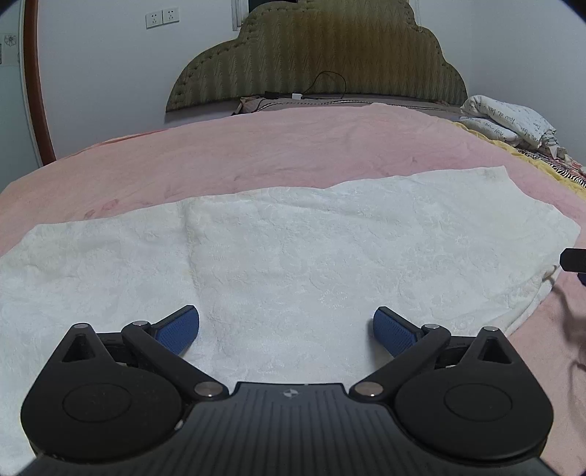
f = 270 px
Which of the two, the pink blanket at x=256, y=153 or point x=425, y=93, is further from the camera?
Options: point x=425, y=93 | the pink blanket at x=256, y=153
point x=425, y=93
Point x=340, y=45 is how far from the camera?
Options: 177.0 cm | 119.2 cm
119.2 cm
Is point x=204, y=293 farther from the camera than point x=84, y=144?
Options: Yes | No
No
